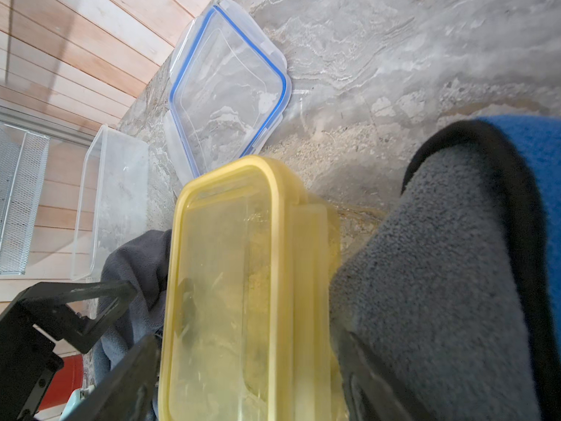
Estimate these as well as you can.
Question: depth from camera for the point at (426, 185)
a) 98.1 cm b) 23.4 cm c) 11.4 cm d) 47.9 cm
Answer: c) 11.4 cm

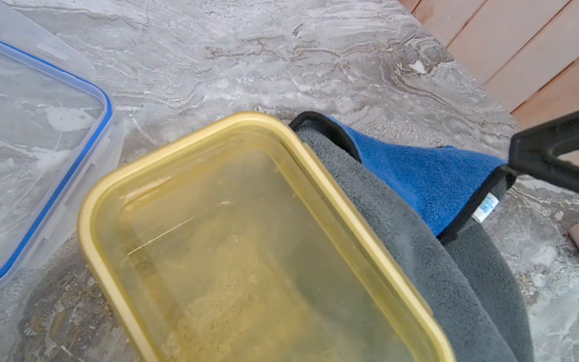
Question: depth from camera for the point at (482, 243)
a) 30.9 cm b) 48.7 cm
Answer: a) 30.9 cm

